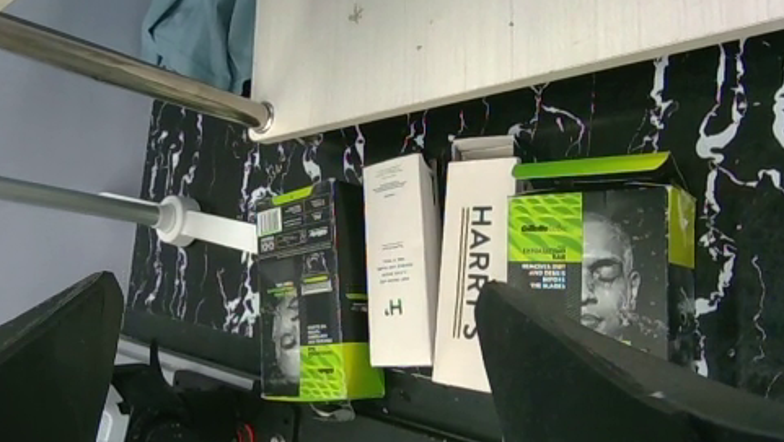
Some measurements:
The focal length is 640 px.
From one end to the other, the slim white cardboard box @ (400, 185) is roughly 16.4cm.
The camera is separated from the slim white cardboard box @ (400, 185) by 51.2cm.
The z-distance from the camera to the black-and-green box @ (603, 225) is 37.7cm.
